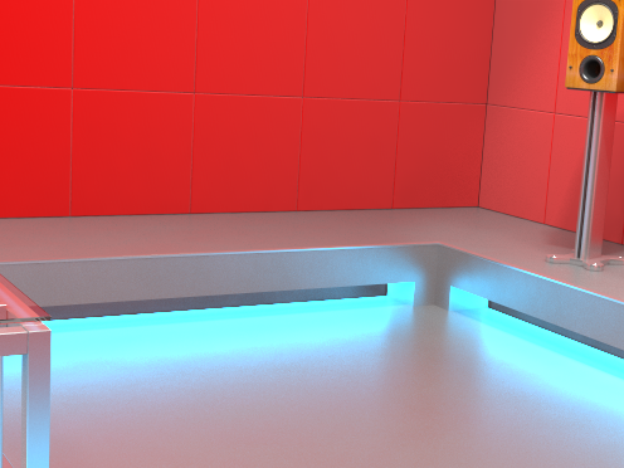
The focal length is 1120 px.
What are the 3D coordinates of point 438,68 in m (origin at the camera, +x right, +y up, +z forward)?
(0.59, 0.77, 5.16)

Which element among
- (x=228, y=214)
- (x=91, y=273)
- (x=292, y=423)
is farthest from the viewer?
(x=228, y=214)

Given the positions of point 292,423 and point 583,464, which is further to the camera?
point 292,423

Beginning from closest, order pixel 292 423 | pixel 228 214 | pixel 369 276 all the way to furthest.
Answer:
pixel 292 423 → pixel 369 276 → pixel 228 214

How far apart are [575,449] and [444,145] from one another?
260 centimetres

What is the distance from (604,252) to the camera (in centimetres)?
436

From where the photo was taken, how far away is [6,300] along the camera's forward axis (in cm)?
127

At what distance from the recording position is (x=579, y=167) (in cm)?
477

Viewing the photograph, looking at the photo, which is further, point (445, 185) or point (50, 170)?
point (445, 185)

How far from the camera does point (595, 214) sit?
404 centimetres

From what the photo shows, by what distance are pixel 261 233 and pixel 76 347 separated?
1018 millimetres

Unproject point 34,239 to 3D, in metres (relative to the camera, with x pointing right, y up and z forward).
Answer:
(-0.96, -0.02, 3.96)

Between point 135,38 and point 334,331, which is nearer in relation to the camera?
point 334,331

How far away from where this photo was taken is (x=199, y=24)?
4572 millimetres

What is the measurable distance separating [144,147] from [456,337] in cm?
152

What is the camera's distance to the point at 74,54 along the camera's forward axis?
436cm

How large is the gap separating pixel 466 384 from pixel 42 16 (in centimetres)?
215

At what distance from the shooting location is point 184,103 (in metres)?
4.60

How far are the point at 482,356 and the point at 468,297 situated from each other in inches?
26.7

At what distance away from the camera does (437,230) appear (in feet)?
15.2

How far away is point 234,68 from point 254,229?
0.73 meters

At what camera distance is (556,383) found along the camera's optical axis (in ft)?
11.2

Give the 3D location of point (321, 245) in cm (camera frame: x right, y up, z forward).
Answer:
(4, -4, 414)
